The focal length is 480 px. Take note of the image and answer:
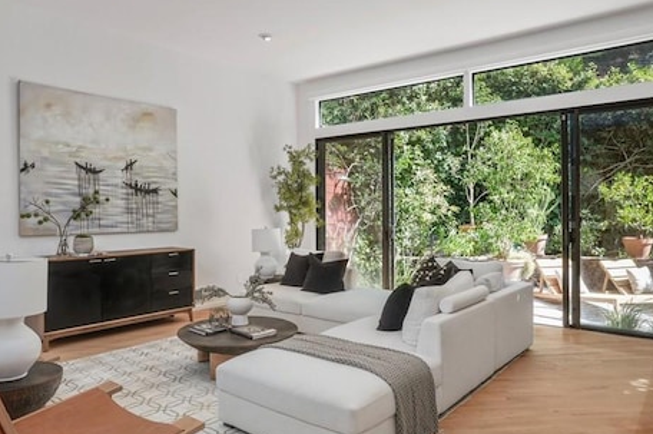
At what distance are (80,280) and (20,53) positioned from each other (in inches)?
88.7

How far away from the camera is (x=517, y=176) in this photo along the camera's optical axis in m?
5.69

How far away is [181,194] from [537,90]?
4.33 m

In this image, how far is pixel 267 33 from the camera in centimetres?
527

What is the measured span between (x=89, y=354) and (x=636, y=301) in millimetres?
5343

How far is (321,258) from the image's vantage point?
5.44 metres

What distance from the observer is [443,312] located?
3.12 metres

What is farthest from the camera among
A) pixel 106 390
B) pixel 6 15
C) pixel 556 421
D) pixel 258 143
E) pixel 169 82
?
pixel 258 143

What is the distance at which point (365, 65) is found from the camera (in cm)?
643

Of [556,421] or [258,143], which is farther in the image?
[258,143]

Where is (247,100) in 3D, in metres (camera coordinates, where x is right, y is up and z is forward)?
(-1.13, 1.64, 6.73)

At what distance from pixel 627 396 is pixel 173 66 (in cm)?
562

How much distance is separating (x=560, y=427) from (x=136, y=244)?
4.52 m

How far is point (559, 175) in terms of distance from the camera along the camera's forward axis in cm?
528

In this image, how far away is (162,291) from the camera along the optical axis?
5.25 m

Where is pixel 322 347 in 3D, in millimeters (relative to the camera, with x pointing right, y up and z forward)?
(-25, -822, 3008)

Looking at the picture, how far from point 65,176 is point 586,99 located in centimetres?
544

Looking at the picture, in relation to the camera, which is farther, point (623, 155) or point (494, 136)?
point (494, 136)

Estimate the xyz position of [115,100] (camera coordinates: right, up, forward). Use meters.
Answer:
(-2.34, 1.29, 5.26)

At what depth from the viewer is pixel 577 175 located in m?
5.13

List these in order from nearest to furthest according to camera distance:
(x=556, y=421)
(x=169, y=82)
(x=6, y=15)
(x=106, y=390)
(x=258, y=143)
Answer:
(x=106, y=390) < (x=556, y=421) < (x=6, y=15) < (x=169, y=82) < (x=258, y=143)

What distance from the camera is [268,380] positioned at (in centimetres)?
260

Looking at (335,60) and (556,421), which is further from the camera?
(335,60)
